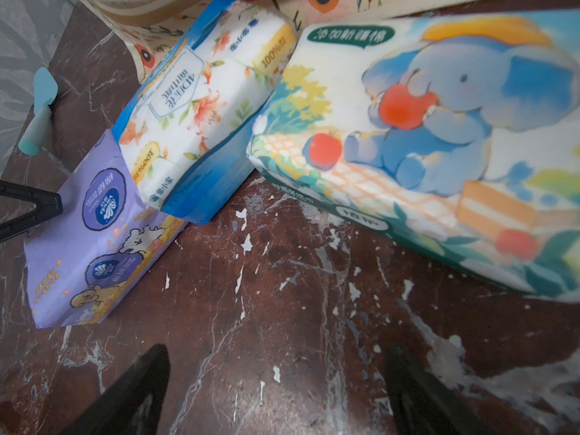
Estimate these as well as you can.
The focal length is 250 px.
By my estimate, the purple pack at <90, 250> is 18 cm from the camera.
For the tool tip to get to the elephant pack at <448, 141>, move it 6 cm to the right, 7 cm up and 3 cm forward.
In the wrist camera view, aligning the jaws with the blue-white pack at <203, 114> takes a move of 4 cm to the left and 7 cm up.
For the fingertips to be even with the blue-white pack at <203, 114>, the arm must advance 9 cm.
